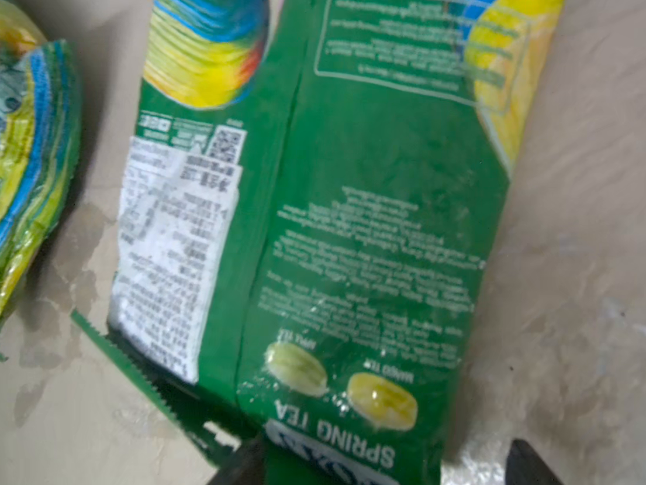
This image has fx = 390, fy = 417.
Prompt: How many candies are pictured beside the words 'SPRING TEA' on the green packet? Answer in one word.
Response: Two

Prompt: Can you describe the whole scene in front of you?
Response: A mostly green packet with yellow and blue artwork lies upside down on a pale, stained surface, with its printed back facing up and a torn strip at its near end. Part of another shiny packet in yellow, blue and green is visible at the left edge. Dark tips, probably of my gripper, show at the bottom of the view.

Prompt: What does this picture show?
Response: It shows the back of a green packet labelled 'SPRING TEA' lying on a pale, stained surface, with part of another colourful packet to the left.

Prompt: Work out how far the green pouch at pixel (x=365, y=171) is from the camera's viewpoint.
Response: 3.7in

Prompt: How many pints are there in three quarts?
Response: There are six pints in three quarts.

